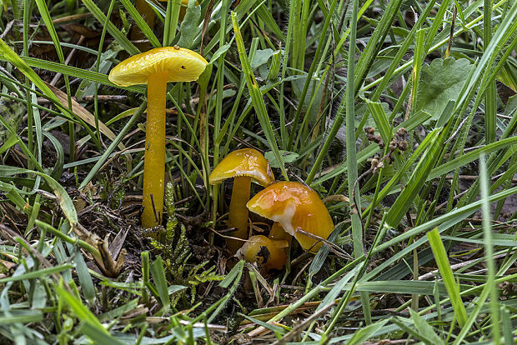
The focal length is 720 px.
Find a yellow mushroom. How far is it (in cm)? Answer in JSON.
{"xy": [154, 138], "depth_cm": 27.7}
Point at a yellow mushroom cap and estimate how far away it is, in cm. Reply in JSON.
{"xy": [159, 64], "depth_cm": 26.6}
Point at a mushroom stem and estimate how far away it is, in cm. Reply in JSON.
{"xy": [153, 152], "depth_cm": 27.9}
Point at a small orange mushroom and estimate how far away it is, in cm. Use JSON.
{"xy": [242, 186], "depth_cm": 29.1}
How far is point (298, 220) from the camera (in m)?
0.27
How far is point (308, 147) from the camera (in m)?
0.30
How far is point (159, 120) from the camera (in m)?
0.28
